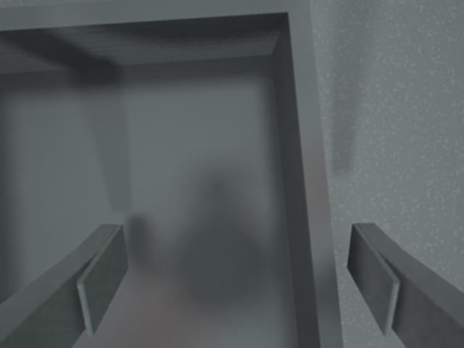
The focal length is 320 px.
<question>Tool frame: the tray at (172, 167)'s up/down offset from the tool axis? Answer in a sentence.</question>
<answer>Viewed through the wrist-mounted camera, the tray is displaced vertically from the gripper's boresight by 2.3 cm up.</answer>
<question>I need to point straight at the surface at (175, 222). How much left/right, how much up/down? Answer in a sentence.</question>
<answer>To face the surface at (175, 222) head-on, the hand should translate 2.7 cm to the left and 0.1 cm up.</answer>
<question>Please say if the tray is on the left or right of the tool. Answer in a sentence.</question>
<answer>Compared with the jaws, the tray is off to the left.</answer>
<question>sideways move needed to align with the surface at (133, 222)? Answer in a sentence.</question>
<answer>For the fingers to line up with the surface at (133, 222), the hand should shift 4.5 cm to the left.</answer>
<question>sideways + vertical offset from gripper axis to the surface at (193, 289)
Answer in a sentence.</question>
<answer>To face the surface at (193, 289) head-on, the hand should translate 1.9 cm to the left and 2.7 cm down.</answer>
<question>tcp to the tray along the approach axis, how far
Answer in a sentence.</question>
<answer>Ignoring sideways offset, the tray is ahead of the fingertips along the gripper's pointing direction by 2.7 cm.</answer>
